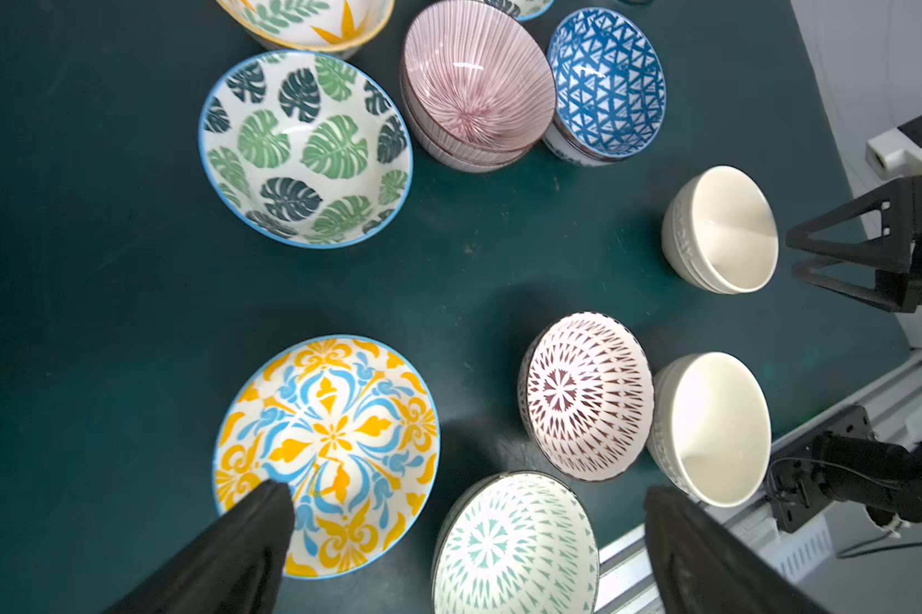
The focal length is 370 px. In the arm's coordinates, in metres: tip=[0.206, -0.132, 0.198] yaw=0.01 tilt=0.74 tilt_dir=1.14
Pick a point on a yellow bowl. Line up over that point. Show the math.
Yellow bowl: at (325, 13)
Going straight down, the gripper lands at: (378, 419)
Gap right in the image ≈ -0.051 m
Gap up in the image ≈ 0.287 m
Image right, in the arm's axes = (cos(yaw), sin(yaw)) = (cos(0.01), sin(0.01)) = (1.000, 0.010)
Image up, in the arm's axes = (-sin(yaw), cos(yaw)) = (-0.010, 1.000)
Move = gap right · image right + gap up · image up = -0.051 · (1.000, 0.010) + 0.287 · (-0.010, 1.000) = (-0.054, 0.286) m
Goal = tip + move = (0.206, -0.132) + (-0.054, 0.286) = (0.152, 0.154) m
Length of the move = √((-0.054)² + 0.286²) = 0.291 m
Lined up before the move (within 0.02 m)? 0.291 ≥ 0.02, so no
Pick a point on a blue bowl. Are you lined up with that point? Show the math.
Blue bowl: at (604, 62)
Going straight down, the gripper lands at: (378, 419)
Gap right in the image ≈ 0.186 m
Gap up in the image ≈ 0.287 m
Image right, in the arm's axes = (cos(yaw), sin(yaw)) = (cos(0.01), sin(0.01)) = (1.000, 0.010)
Image up, in the arm's axes = (-sin(yaw), cos(yaw)) = (-0.010, 1.000)
Move = gap right · image right + gap up · image up = 0.186 · (1.000, 0.010) + 0.287 · (-0.010, 1.000) = (0.183, 0.289) m
Goal = tip + move = (0.206, -0.132) + (0.183, 0.289) = (0.389, 0.157) m
Length of the move = √(0.183² + 0.289²) = 0.342 m
Lined up (within 0.02 m)? 0.342 ≥ 0.02, so no
